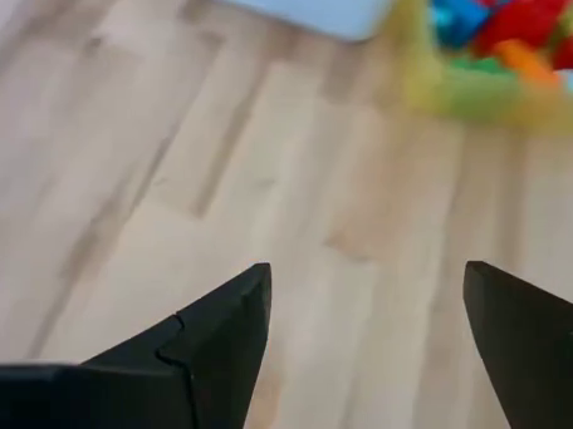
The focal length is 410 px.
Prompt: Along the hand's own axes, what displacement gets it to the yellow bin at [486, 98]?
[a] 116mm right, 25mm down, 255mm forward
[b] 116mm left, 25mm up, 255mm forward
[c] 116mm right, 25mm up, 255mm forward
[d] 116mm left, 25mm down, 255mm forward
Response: c

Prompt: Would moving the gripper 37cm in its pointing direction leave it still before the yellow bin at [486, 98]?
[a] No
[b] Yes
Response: a

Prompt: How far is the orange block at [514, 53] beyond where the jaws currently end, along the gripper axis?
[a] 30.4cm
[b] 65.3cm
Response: a

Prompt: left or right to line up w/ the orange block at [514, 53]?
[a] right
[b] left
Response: a

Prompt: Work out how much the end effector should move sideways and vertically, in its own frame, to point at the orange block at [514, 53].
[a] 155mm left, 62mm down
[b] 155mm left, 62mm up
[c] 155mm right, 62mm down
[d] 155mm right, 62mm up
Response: d

